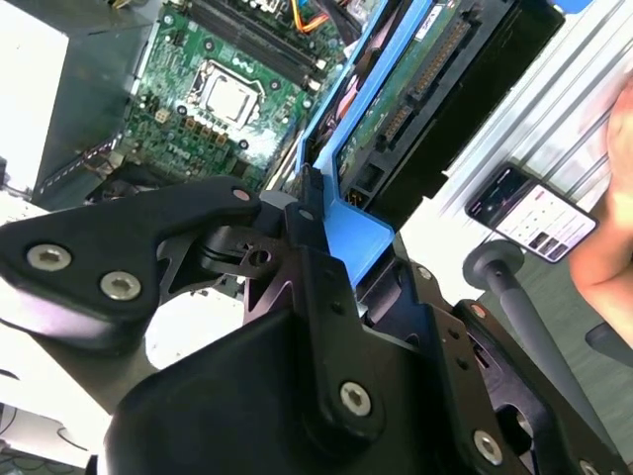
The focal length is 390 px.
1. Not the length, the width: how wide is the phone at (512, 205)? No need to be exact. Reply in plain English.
Looks like 81 millimeters.
